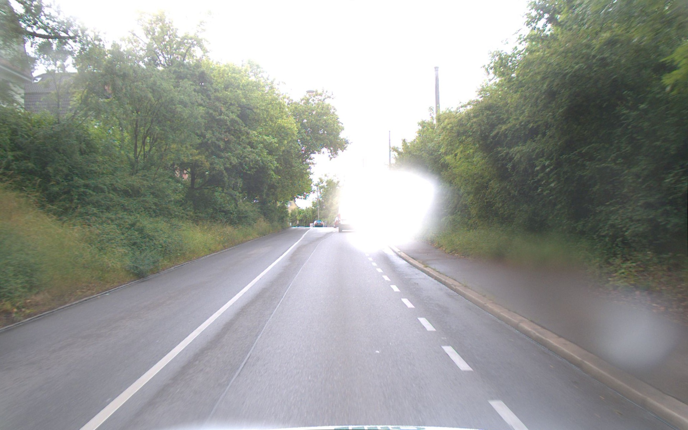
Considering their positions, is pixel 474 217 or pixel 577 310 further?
pixel 474 217

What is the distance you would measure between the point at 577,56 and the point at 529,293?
3.85 m

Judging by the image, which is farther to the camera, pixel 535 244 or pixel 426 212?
pixel 426 212

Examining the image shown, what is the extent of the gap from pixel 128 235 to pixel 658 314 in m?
14.3

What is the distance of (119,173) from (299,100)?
5056cm

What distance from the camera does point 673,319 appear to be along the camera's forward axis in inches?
286

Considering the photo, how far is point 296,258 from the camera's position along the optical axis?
2050cm

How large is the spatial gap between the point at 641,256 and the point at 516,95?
13.8 feet

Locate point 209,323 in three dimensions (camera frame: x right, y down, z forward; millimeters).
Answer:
(-2053, 1551, 8442)

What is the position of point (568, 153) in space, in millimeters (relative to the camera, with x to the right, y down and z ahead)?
(4477, -1130, 11812)

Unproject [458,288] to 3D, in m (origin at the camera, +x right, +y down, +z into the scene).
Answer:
(2.20, 1.48, 11.73)

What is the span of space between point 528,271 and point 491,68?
4354mm

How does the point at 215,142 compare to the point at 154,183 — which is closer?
the point at 154,183

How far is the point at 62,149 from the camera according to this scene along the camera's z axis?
55.6 feet

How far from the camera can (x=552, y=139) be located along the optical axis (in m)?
11.8

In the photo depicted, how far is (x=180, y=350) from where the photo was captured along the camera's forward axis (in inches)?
266

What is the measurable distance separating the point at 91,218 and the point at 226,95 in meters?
18.3

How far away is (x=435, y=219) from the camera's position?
28.5 m

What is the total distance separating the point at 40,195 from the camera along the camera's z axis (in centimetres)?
1661

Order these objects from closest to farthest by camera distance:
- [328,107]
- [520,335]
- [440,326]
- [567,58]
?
[520,335] < [440,326] < [567,58] < [328,107]

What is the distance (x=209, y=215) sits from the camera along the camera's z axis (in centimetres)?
3290

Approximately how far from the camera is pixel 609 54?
8921mm

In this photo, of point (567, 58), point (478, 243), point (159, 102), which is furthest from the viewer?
point (159, 102)
